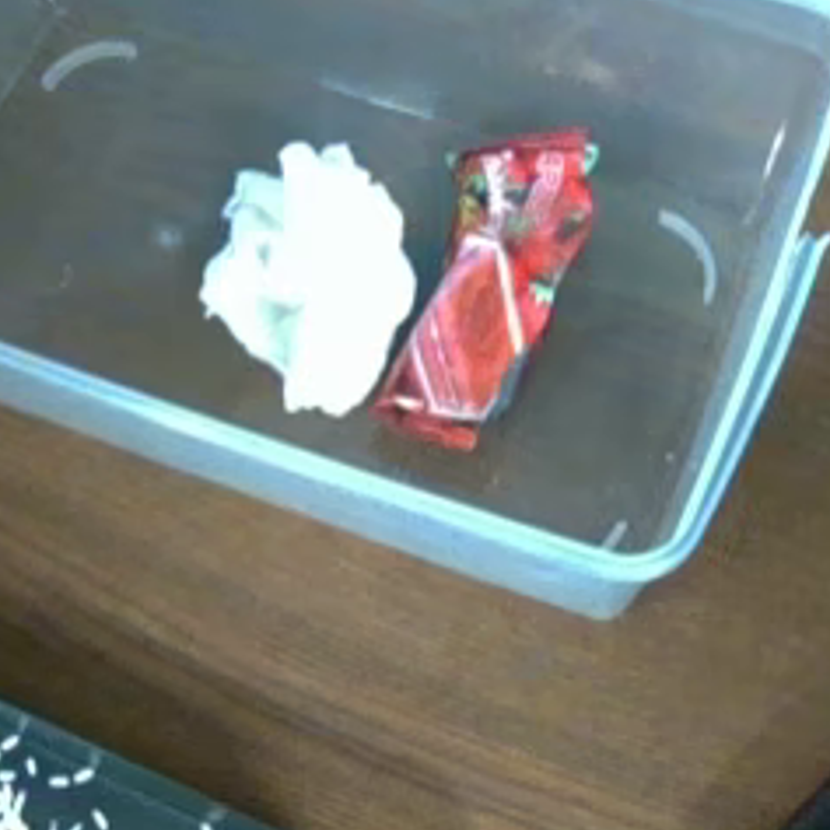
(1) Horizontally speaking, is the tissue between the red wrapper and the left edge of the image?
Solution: yes
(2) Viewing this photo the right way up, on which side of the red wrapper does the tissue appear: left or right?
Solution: left
